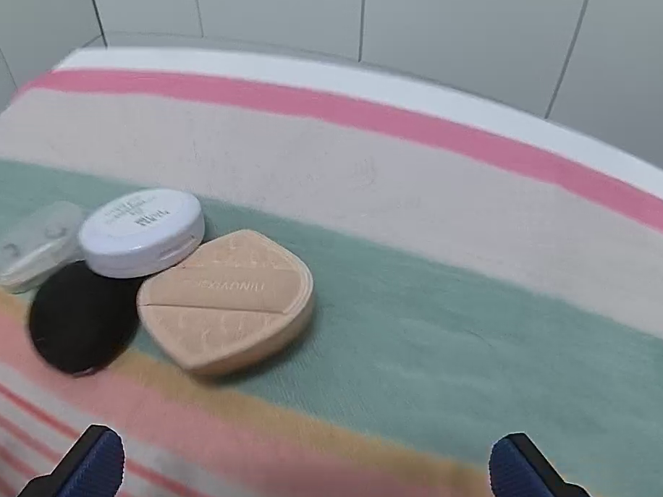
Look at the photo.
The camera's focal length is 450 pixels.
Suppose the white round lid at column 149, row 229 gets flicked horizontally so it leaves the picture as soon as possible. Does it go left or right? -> left
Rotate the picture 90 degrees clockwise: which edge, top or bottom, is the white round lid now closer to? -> top
